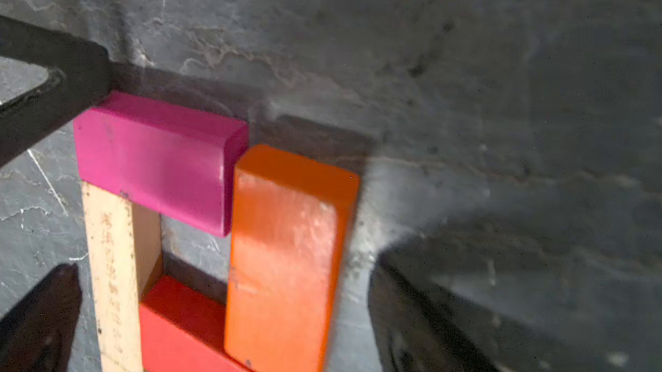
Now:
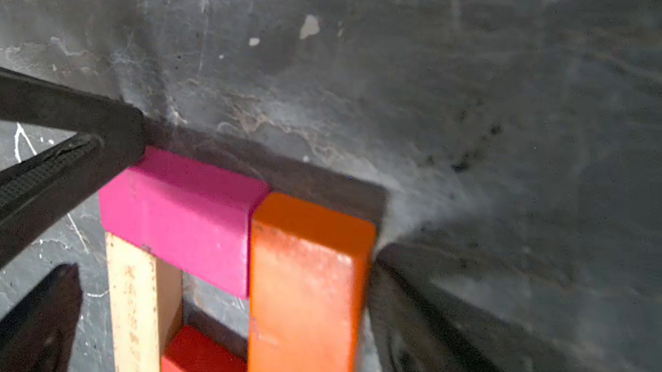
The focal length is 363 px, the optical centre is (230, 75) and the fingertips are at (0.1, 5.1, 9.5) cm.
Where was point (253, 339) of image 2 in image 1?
[232, 288]
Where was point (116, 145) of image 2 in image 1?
[81, 81]
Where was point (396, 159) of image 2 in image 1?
[356, 72]
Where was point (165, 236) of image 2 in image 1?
[140, 178]
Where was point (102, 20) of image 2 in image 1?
out of view
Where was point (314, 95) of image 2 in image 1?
[274, 17]
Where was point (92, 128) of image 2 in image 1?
[53, 61]
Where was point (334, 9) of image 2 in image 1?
out of view
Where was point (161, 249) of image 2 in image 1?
[137, 193]
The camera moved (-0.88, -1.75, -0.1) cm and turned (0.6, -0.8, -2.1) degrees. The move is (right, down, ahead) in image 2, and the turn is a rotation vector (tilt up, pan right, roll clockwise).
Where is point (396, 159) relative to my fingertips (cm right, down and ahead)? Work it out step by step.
In image 1: (356, 72)
Lens distortion: small
With the camera's turn undone = (356, 72) rotated by (-0.6, 0.8, 2.1) degrees = (362, 81)
Shift in y = 81 - 159 = -78 px
Pixels from centre = 81 - 75 = 6 px
Depth = (focal length · move down - pixels from centre · move ahead) / shift = (363 · (-1.75) - 6 · (-0.1)) / (-78) = (-635.25 - (-0.6)) / (-78) = -634.65 / (-78) = 8.1 cm
Right of the camera = (x - centre x) · depth / focal length = (396 - 230) · 8.1 / 363 = 3.7 cm
Down from the camera = (y - centre y) · depth / focal length = (159 - 75) · 8.1 / 363 = 1.9 cm
Offset = (right, down, depth) - fingertips = (3.7, 1.9, 8.1) - (0.1, 5.1, 9.5) = (3.6, -3.2, -1.4) cm
Between the fingers? no
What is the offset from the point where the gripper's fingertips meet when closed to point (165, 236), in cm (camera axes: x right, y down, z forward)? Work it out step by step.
In image 1: (140, 178)
Lens distortion: small
With the camera's turn undone = (140, 178) rotated by (-0.6, 0.8, 2.1) degrees = (141, 178)
Shift in y = 178 - 236 = -58 px
Pixels from centre = 178 - 75 = 103 px
Depth = (focal length · move down - pixels from centre · move ahead) / shift = (363 · (-1.75) - 103 · (-0.1)) / (-58) = (-635.25 - (-10.3)) / (-58) = -624.95 / (-58) = 10.8 cm
Right of the camera ≈ -1.9 cm
Down from the camera ≈ 4.5 cm
Offset = (right, down, depth) - fingertips = (-1.9, 4.5, 10.8) - (0.1, 5.1, 9.5) = (-2.0, -0.6, 1.3) cm
Between the fingers? maybe
